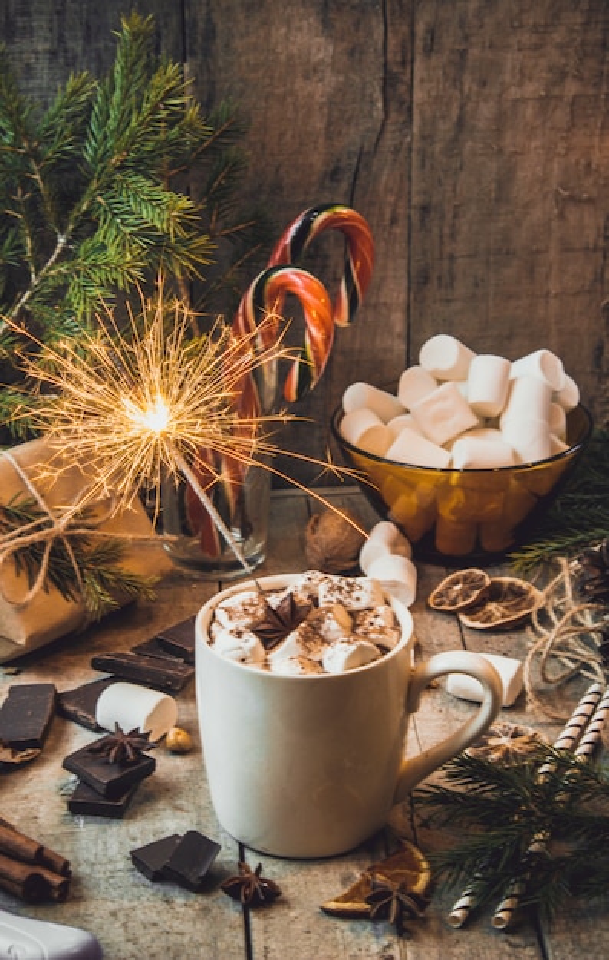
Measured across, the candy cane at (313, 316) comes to 46 millimetres.
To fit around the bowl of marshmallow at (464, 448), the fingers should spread 121 millimetres.
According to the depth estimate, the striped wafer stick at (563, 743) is 823 millimetres from the camera.
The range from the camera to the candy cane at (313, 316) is 932 millimetres.
